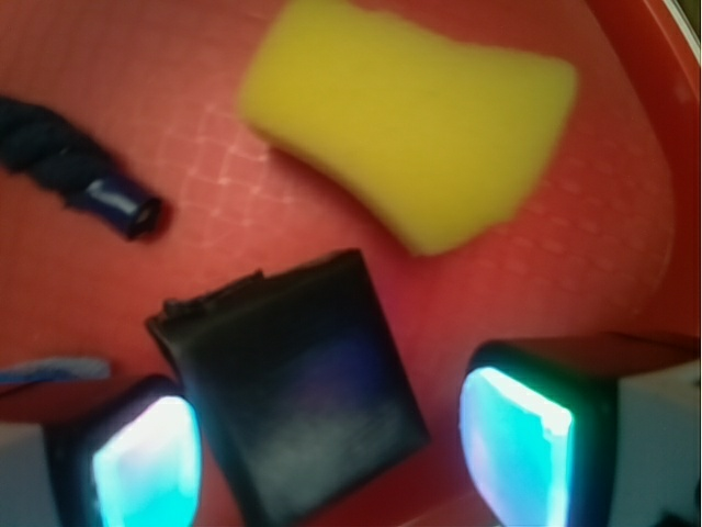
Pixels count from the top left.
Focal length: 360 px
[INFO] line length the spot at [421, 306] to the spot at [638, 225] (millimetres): 69
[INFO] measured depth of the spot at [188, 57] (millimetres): 90
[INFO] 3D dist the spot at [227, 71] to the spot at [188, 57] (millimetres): 11
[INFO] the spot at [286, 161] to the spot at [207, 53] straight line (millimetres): 35
